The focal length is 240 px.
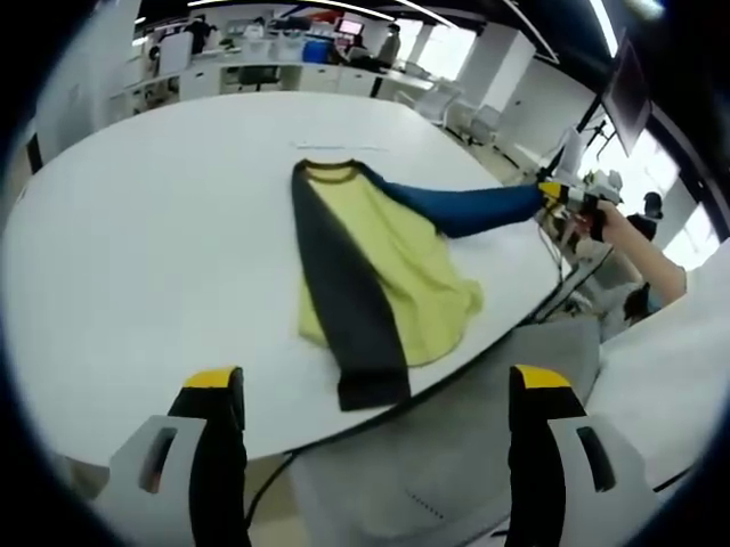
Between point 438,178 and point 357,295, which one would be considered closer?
point 357,295

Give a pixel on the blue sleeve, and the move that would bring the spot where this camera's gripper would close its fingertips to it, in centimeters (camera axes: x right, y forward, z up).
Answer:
[473,206], offset (20.0, 32.1, 17.3)

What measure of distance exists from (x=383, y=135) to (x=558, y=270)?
713 mm

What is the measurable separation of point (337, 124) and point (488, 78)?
4058 mm

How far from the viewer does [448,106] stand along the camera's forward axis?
6.893 ft

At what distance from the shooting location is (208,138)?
0.46 m

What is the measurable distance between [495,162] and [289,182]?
4370mm

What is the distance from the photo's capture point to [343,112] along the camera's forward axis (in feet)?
2.57

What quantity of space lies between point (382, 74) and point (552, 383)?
9.703ft

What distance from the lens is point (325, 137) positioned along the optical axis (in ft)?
1.96

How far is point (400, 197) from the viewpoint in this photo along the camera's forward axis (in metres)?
0.47

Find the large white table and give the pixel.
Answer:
[148,262]

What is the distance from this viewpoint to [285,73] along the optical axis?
6.577 ft

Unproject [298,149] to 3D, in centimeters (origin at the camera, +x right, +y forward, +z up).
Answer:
(-18.7, 51.8, 28.8)

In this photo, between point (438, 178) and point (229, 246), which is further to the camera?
point (438, 178)

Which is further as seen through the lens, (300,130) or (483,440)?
(300,130)

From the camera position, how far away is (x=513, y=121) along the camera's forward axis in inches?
146.06

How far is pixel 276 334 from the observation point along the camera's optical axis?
0.863 ft

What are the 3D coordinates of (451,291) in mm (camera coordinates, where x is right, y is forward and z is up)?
(119, 363, -36)
